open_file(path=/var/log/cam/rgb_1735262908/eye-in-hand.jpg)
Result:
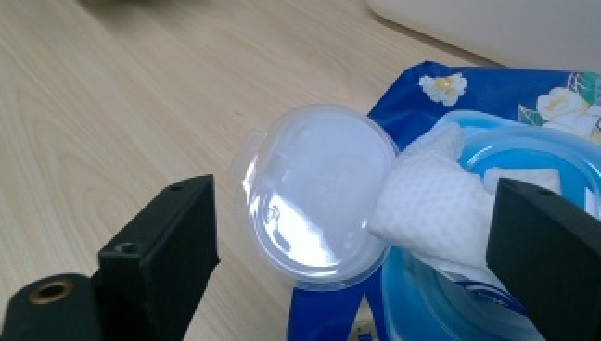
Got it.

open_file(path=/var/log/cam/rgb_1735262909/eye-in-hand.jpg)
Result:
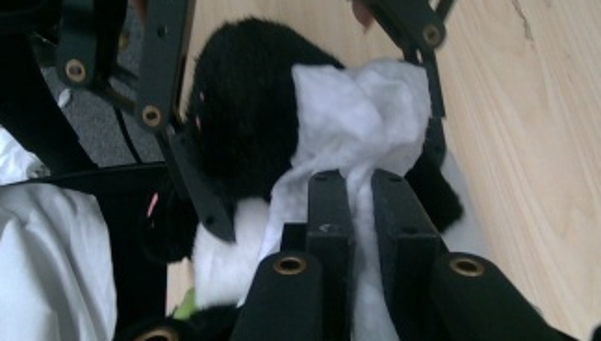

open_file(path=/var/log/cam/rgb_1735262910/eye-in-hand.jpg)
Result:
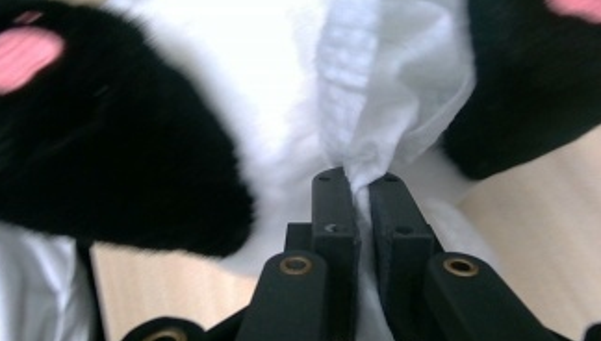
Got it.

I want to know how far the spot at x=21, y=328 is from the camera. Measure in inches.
11.0 inches
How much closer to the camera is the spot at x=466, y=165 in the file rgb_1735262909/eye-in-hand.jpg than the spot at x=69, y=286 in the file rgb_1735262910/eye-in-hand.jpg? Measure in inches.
1.9 inches
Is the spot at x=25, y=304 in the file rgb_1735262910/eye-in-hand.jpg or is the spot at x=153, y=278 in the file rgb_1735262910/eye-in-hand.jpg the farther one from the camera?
The spot at x=25, y=304 in the file rgb_1735262910/eye-in-hand.jpg
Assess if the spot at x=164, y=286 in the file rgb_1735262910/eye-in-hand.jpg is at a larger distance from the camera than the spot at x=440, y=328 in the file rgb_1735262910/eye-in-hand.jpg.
Yes
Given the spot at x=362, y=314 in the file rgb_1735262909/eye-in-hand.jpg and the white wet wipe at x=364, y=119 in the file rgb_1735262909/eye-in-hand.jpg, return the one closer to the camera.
The spot at x=362, y=314 in the file rgb_1735262909/eye-in-hand.jpg
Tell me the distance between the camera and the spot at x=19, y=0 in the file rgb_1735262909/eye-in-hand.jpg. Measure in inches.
11.5 inches
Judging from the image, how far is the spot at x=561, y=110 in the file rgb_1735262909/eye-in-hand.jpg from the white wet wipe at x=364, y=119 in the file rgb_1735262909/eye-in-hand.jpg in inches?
9.0 inches
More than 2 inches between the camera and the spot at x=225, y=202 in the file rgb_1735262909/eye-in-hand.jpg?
Yes
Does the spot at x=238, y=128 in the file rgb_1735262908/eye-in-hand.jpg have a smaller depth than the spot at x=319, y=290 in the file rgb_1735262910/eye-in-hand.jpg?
No
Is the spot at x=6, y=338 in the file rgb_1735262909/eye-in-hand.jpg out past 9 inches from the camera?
Yes
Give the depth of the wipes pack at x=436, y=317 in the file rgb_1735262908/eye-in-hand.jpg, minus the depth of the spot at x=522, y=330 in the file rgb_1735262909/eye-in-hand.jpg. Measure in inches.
3.3 inches
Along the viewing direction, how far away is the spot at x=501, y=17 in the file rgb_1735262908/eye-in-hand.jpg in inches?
10.1 inches
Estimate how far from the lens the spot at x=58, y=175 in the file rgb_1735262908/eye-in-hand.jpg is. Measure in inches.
9.4 inches
